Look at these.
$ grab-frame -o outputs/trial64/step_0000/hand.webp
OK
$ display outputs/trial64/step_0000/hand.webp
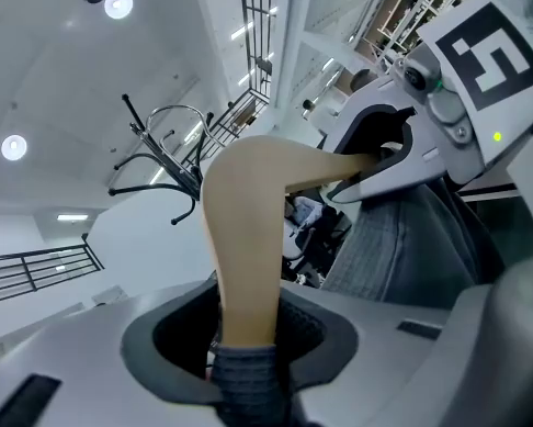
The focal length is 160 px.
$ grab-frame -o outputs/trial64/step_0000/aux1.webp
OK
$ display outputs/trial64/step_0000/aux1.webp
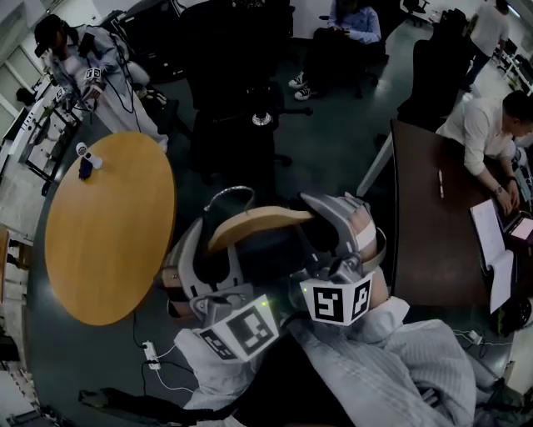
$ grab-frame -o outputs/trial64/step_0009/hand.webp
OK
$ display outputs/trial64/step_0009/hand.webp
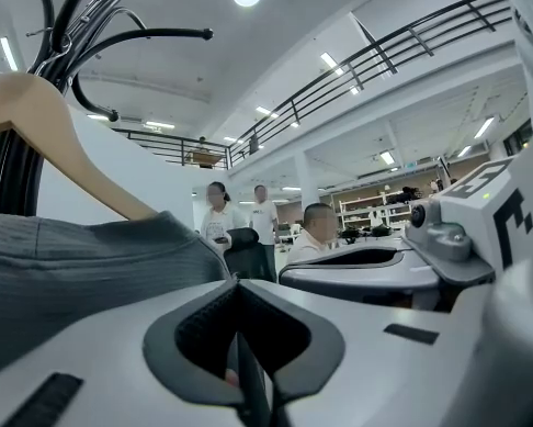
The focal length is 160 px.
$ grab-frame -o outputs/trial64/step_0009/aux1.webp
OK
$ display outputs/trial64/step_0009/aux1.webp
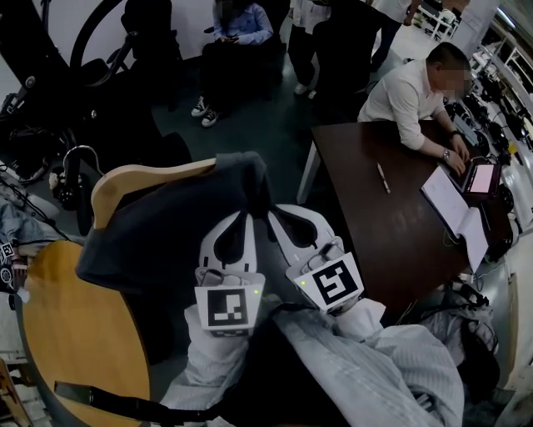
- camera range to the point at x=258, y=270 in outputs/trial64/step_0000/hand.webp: 9.3 centimetres
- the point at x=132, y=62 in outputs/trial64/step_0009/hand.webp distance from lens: 262.4 centimetres
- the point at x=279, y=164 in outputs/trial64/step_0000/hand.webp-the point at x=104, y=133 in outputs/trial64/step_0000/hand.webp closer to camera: The point at x=279, y=164 in outputs/trial64/step_0000/hand.webp
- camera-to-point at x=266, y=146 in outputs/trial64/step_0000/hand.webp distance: 10.2 centimetres
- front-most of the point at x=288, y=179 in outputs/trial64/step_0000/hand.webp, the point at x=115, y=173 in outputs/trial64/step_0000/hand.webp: The point at x=288, y=179 in outputs/trial64/step_0000/hand.webp
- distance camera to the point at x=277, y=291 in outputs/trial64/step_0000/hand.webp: 9.4 centimetres
